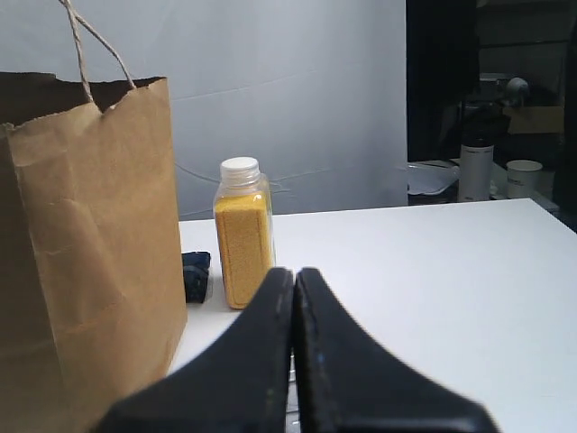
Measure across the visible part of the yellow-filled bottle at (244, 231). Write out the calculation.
Actual span ~ 5.5 cm
Edges: (218, 234), (270, 230)
Span in the image = sqrt((270 - 218)**2 + (234 - 230)**2) = 52 px
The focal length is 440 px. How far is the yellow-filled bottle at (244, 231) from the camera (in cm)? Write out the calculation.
Depth = focal length * actual span / span in the image = 440 * 5.5 / 52 = 46.5 cm
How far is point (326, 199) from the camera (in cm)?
101.4
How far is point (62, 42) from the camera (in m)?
0.902
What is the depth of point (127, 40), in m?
0.900
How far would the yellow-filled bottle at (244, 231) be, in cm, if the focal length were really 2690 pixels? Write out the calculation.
Depth = focal length * actual span / span in the image = 2690 * 5.5 / 52 = 284.5 cm
